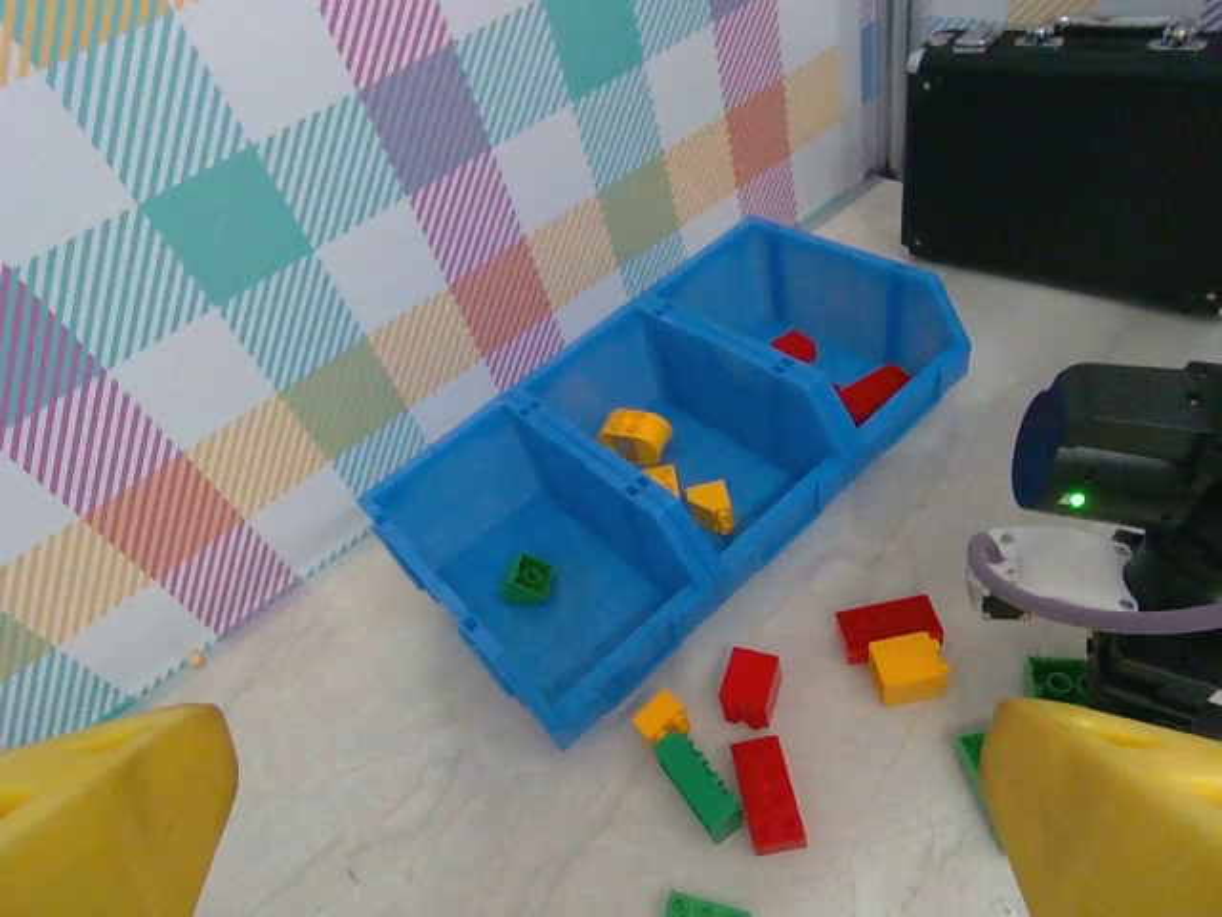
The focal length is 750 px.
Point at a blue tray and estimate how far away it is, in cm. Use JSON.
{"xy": [520, 482], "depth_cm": 66.8}
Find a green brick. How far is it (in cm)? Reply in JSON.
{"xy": [718, 810], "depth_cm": 44.6}
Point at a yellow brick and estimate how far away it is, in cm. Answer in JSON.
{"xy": [909, 669], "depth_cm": 47.5}
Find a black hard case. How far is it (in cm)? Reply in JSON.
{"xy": [1062, 163], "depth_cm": 62.7}
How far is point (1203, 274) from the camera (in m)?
0.616
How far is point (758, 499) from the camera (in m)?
0.630
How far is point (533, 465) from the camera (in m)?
0.661
